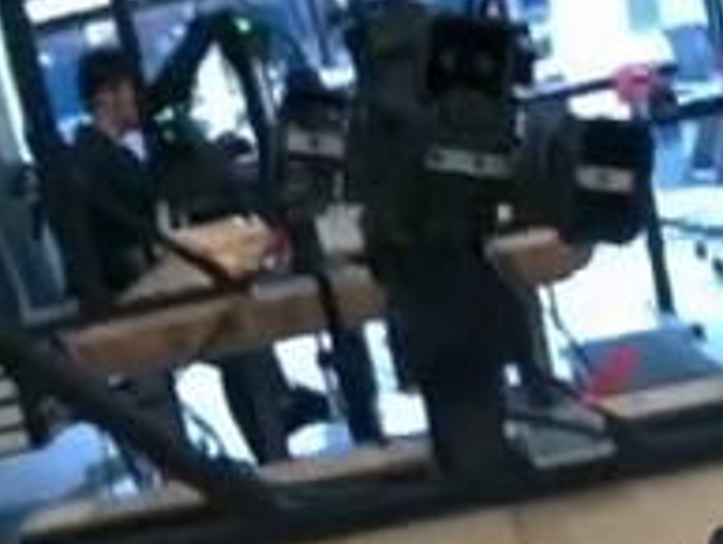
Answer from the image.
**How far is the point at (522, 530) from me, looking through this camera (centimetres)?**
72.1 cm.

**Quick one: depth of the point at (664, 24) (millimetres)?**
4460 mm.

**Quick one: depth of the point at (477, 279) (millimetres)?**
739 mm.

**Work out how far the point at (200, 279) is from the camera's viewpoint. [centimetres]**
209.3 cm.

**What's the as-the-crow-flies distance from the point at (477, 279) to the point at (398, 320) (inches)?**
2.1 in.

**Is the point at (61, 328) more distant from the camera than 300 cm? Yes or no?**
No.

